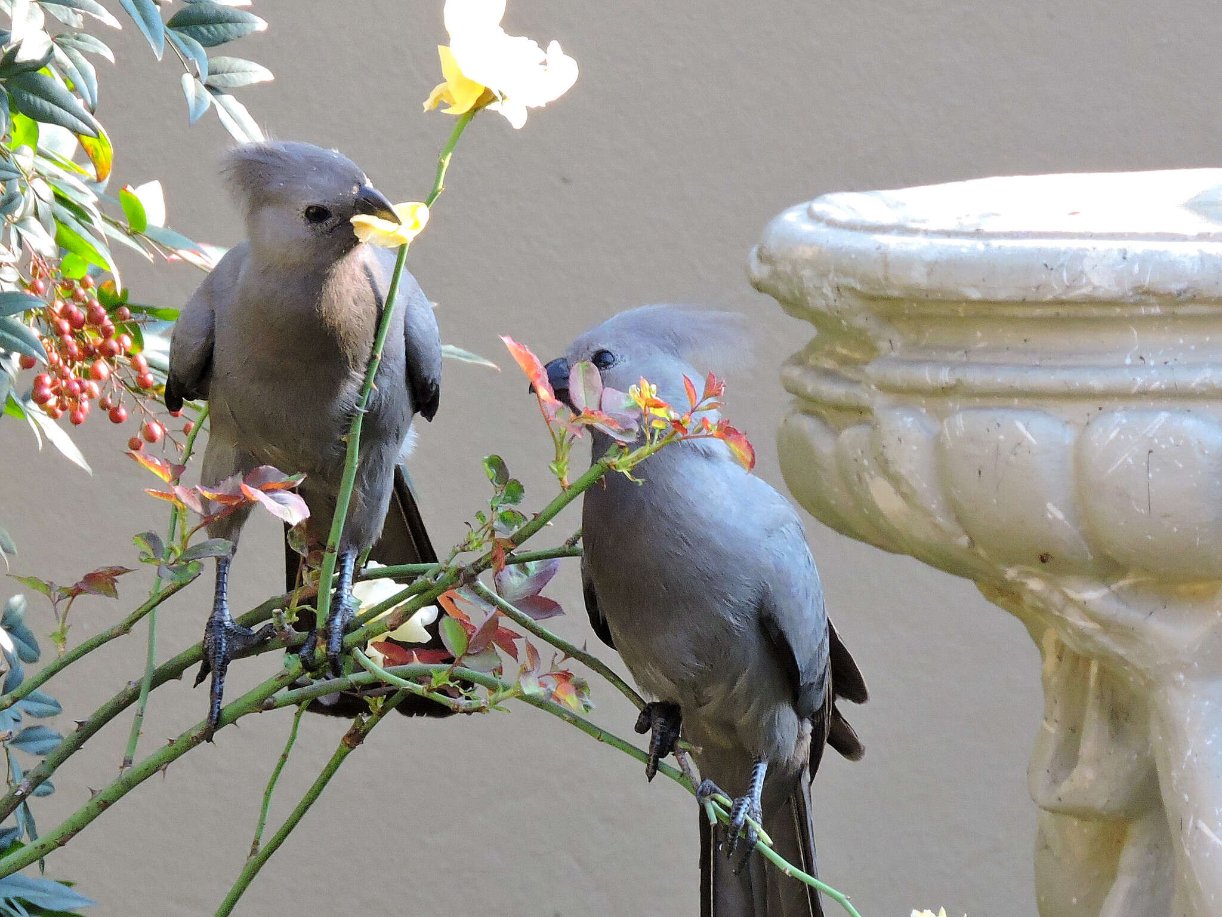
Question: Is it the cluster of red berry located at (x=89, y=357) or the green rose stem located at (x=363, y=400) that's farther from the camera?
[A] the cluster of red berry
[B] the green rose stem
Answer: [A]

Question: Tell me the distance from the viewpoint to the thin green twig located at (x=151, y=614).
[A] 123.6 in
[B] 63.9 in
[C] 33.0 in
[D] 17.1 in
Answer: [C]

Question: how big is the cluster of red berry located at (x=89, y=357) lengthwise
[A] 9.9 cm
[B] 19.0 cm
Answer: [A]

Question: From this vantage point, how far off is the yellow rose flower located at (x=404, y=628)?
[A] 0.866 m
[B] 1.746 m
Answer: [A]

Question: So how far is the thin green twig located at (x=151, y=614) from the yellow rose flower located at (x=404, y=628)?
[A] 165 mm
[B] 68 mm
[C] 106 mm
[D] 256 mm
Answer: [C]

